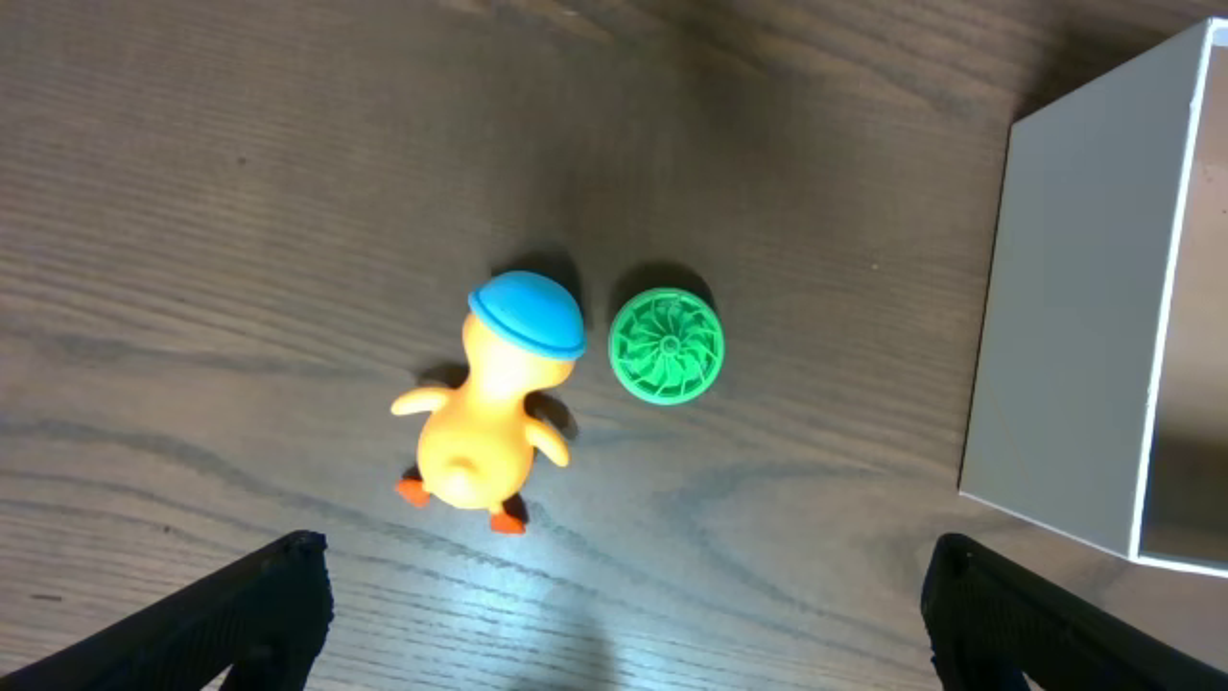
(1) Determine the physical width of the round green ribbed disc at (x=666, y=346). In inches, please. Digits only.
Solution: 2.0
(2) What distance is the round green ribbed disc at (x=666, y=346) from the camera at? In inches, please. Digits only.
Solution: 10.8
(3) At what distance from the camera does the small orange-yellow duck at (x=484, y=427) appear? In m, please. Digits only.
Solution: 0.260
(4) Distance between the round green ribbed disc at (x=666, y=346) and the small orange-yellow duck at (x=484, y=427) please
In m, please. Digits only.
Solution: 0.085
